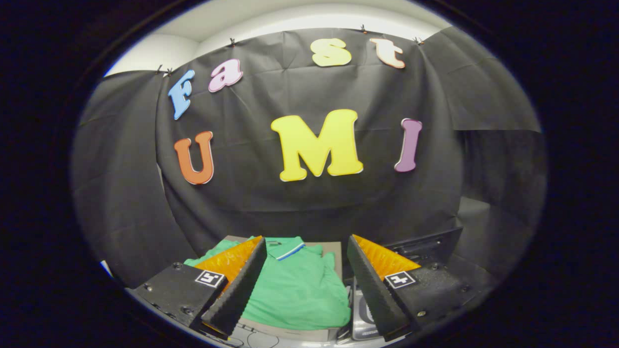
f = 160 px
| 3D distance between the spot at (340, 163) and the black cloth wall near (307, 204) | 27 cm |
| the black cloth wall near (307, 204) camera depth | 74 cm |
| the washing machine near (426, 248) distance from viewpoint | 33 cm |
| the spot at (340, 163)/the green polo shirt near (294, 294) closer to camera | the green polo shirt near (294, 294) |
